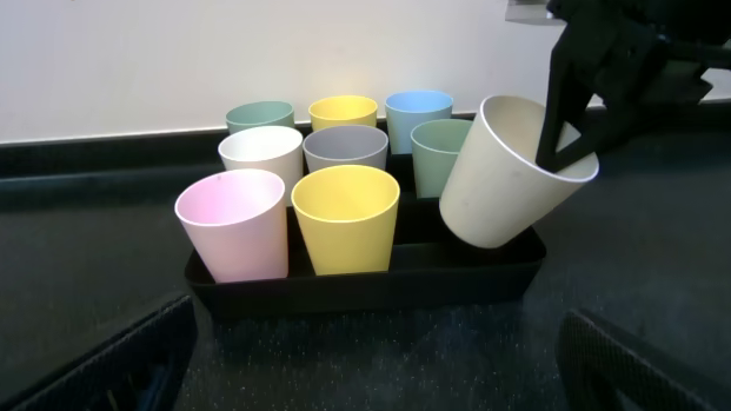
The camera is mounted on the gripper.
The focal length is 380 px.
**Question:** Checking: how far is pixel (577, 271) from my camera right now in centimeters? Tell me briefly.
**Answer:** 31.4 centimetres, roughly.

**Question:** Quick sanity check: the grey cup at (345, 147) more than 70 centimetres out from the camera?
**Answer:** No.

**Question:** What depth would a depth sensor at the camera report for the cream cup at (505, 171) in centimeters? Tell me briefly.
**Answer:** About 21.6 centimetres from the camera.

**Question:** how far is pixel (645, 280) from the black tray at (377, 292) in real life
In centimeters, please. Tell me briefly.
**Answer:** About 21.5 centimetres.

